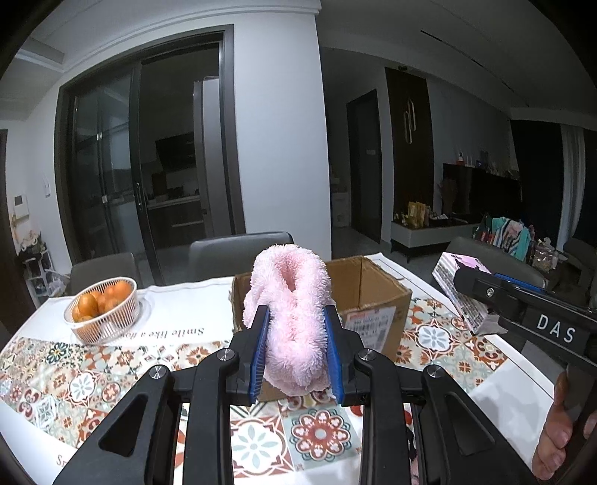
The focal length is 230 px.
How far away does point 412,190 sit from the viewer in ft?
7.959

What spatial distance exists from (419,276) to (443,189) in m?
1.191

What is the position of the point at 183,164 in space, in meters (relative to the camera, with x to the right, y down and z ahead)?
(-1.728, -1.379, 3.047)

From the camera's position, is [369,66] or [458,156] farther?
[458,156]

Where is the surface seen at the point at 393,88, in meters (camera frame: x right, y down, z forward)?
(1.125, -1.900, 1.964)

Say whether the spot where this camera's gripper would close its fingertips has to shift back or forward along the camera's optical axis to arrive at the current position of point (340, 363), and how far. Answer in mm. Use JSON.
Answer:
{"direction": "back", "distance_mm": 58}

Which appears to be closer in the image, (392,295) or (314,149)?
(392,295)

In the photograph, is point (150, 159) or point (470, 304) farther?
point (150, 159)

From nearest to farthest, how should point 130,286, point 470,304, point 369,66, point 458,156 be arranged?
point 470,304
point 130,286
point 369,66
point 458,156

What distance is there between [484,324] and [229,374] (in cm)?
14.4

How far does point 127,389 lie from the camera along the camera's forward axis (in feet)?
0.903

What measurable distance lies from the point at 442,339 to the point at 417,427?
41.5 cm

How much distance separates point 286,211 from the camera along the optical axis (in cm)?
148.3

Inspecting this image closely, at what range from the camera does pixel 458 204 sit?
2.447 metres

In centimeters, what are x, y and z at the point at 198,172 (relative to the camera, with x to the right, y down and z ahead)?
(-71.7, -59.5, 150.8)

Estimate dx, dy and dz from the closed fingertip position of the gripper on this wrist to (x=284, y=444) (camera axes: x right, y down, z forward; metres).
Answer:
(-0.014, 0.212, 0.090)

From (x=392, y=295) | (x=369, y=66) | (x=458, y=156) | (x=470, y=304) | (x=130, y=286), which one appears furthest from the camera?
(x=458, y=156)

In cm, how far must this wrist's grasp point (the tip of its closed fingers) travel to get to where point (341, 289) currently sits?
29.6

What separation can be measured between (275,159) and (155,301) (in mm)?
1106

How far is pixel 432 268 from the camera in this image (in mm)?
2108

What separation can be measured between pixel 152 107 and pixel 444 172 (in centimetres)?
420.6

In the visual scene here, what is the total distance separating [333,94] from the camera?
3035mm

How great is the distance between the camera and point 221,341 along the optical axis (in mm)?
425

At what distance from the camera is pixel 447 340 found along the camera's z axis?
0.359 meters

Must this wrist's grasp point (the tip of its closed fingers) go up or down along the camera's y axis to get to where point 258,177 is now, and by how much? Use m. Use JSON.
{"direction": "up", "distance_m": 0.512}

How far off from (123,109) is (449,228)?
11.055 ft

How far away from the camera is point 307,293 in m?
0.116
